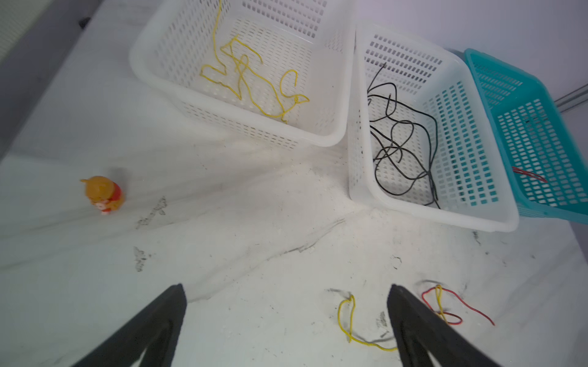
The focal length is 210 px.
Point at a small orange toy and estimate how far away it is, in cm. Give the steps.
Pixel: (105, 194)
Opposite edges: (92, 177), (116, 210)
Span in the image = √((116 − 92)² + (210 − 177)²) = 41 px
Physical span ≈ 4.5 cm
Distance = focal length × physical span / span in the image = 210 × 4.5 / 41 = 23.0 cm
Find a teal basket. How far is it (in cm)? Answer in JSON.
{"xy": [521, 112], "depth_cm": 53.1}
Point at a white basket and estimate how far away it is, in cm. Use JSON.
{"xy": [429, 74], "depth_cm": 45.5}
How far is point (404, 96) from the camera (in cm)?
49.0
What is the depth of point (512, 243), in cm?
44.0
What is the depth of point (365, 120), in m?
0.287
